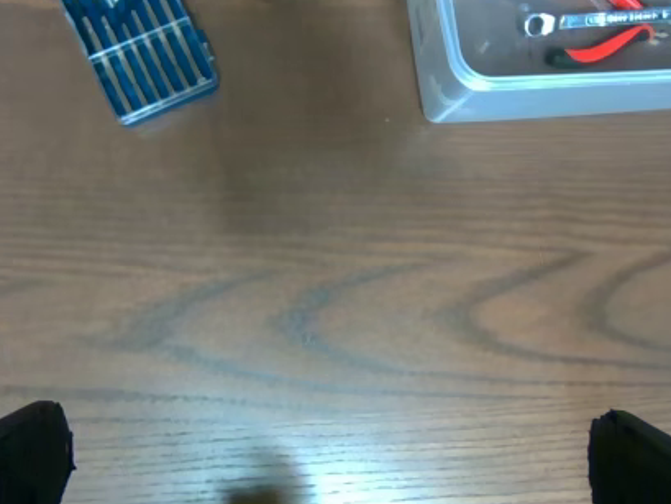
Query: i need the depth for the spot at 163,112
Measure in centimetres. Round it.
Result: About 35 cm.
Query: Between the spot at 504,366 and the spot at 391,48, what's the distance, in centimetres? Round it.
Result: It's about 23 cm.
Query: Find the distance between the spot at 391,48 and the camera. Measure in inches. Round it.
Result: Its depth is about 15 in.
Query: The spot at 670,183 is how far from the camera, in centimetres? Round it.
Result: Depth: 38 cm.
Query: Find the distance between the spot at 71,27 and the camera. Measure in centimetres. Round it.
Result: 34 cm or so.
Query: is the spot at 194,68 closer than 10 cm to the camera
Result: no
